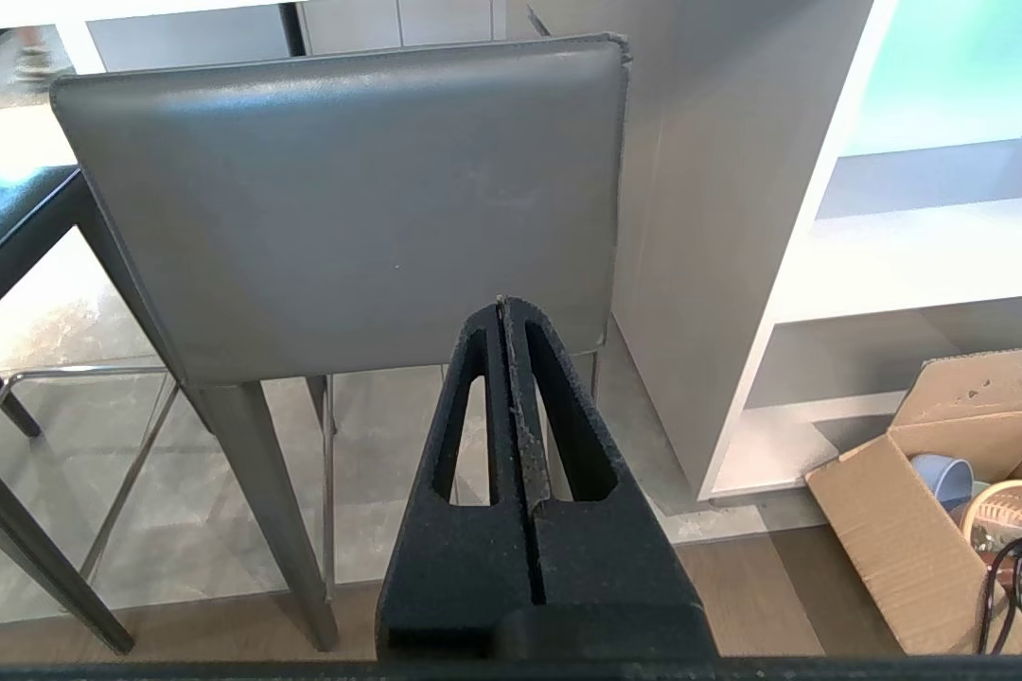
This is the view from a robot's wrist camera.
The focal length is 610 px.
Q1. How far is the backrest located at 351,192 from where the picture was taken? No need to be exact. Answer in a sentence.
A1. The backrest located at 351,192 sits about 413 mm away.

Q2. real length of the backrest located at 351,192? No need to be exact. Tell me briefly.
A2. Probably 356 mm.

